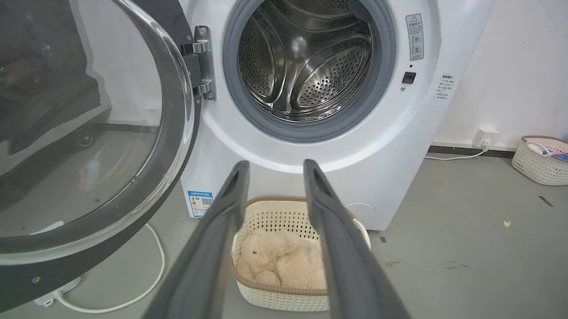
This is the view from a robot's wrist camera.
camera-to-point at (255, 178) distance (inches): 22.2
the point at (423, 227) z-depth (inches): 28.6
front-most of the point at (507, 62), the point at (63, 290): point at (63, 290)
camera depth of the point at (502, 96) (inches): 37.7
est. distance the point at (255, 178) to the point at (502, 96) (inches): 47.8
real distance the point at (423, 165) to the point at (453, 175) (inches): 5.2
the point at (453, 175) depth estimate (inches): 38.5
